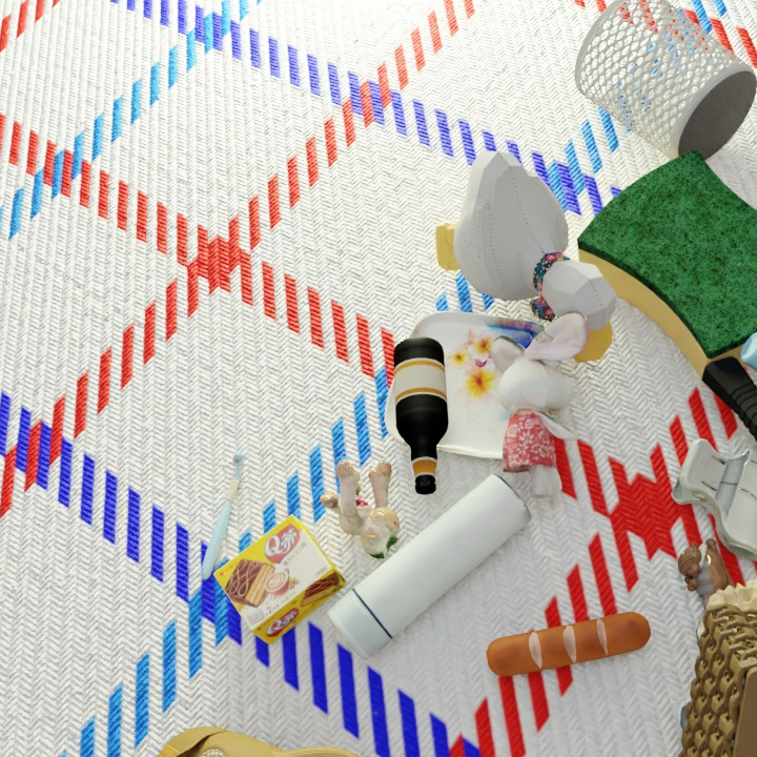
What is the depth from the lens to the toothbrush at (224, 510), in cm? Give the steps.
Edges: (243, 455), (204, 579)
Physical size parallel to the image plane ≈ 14.9 cm
Size in pixels = sqrt((243 - 204)^2 + (579 - 455)^2) = 130 px
Focal length ≈ 960 px
Depth = focal length * physical size / size in pixels = 960 * 14.9 / 130 = 110.0 cm
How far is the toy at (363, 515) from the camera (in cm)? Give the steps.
Edges: (380, 461), (380, 559)
Physical size parallel to the image plane ≈ 10.6 cm
Size in pixels = 559 - 461 = 98 px
Depth = focal length * physical size / size in pixels = 960 * 10.6 / 98 = 103.8 cm
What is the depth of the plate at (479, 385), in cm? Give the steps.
Edges: (476, 313), (476, 457)
Physical size parallel to the image plane ≈ 17.0 cm
Size in pixels = 457 - 313 = 144 px
Depth = focal length * physical size / size in pixels = 960 * 17.0 / 144 = 113.3 cm
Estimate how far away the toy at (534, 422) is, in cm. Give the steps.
Edges: (562, 314), (540, 497)
Physical size parallel to the image plane ≈ 19.9 cm
Size in pixels = sqrt((562 - 540)^2 + (497 - 314)^2) = 184 px
Depth = focal length * physical size / size in pixels = 960 * 19.9 / 184 = 103.8 cm
